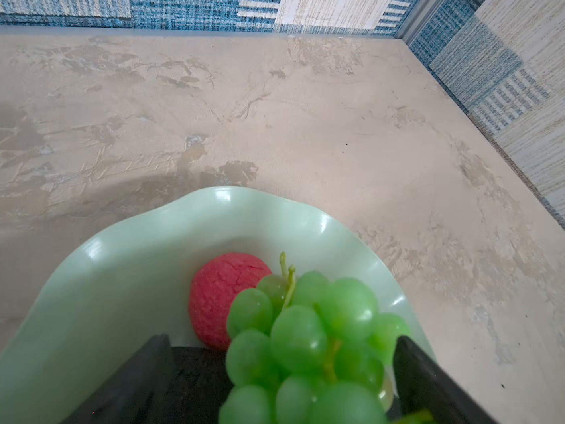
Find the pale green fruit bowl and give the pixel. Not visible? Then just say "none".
column 120, row 282
